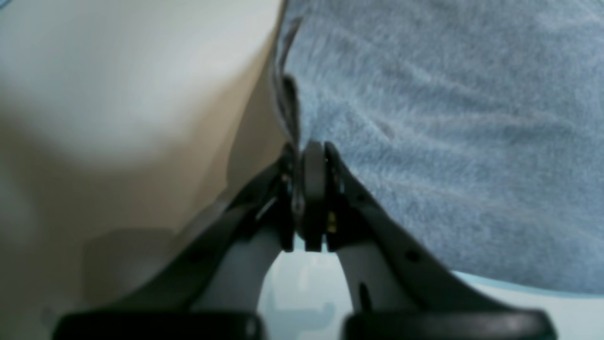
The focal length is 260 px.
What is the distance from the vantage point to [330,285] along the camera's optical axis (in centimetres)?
16.5

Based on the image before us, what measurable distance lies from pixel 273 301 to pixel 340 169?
0.352 ft

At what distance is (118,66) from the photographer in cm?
16.0

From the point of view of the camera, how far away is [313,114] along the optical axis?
0.15 m

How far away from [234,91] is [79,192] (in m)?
0.11

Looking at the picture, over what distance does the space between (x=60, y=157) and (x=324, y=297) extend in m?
0.19

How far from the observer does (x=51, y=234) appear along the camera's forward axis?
15.4 cm

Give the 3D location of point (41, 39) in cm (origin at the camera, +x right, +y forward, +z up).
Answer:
(-16.6, 15.6, 8.3)

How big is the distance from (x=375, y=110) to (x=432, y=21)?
3.33 inches

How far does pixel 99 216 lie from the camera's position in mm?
158

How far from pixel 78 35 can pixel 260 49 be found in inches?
4.49

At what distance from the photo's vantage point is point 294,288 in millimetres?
162

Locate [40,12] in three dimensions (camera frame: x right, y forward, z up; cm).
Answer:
(-16.8, 15.7, 10.1)

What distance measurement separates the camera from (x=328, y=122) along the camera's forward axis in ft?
0.49

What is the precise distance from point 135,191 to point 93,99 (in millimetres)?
63

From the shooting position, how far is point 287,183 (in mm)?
97

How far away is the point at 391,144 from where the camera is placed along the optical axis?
0.16m

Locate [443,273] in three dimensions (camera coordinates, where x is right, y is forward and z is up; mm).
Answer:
(31, 58, -23)
